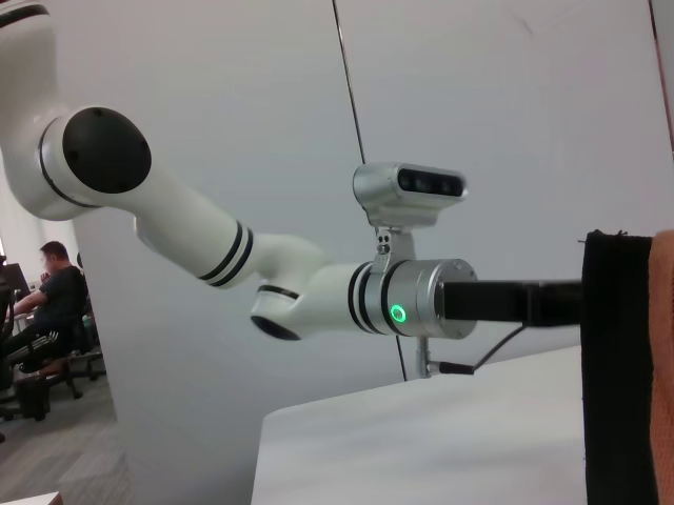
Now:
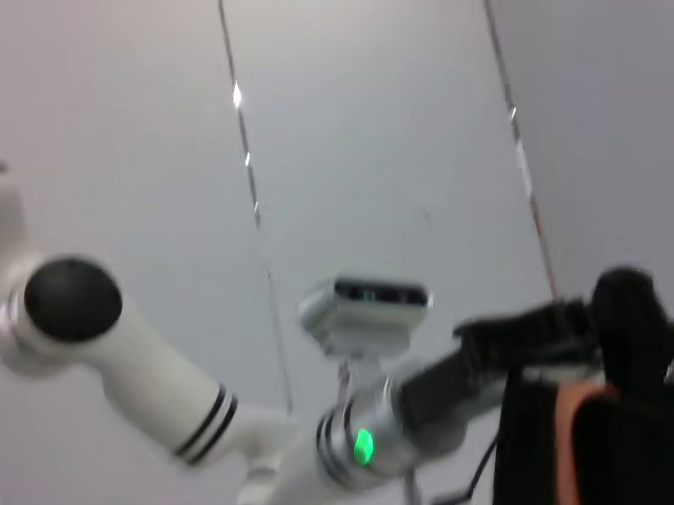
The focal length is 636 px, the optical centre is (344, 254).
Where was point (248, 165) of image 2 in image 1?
out of view
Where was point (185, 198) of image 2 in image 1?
[263, 17]
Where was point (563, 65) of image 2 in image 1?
out of view
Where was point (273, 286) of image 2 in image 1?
[356, 112]
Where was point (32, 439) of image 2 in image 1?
[136, 260]
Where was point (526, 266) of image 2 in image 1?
[636, 84]
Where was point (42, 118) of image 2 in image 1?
out of view
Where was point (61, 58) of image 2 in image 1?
out of view
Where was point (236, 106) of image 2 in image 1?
out of view
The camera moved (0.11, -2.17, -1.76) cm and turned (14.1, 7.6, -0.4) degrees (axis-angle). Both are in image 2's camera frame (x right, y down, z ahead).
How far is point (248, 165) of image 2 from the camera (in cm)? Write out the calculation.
In image 1: out of view, so can't triangulate
Estimated depth ≈ 88.1 cm
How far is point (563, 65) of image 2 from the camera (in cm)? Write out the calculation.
In image 1: out of view, so can't triangulate
Estimated depth ≈ 84.0 cm
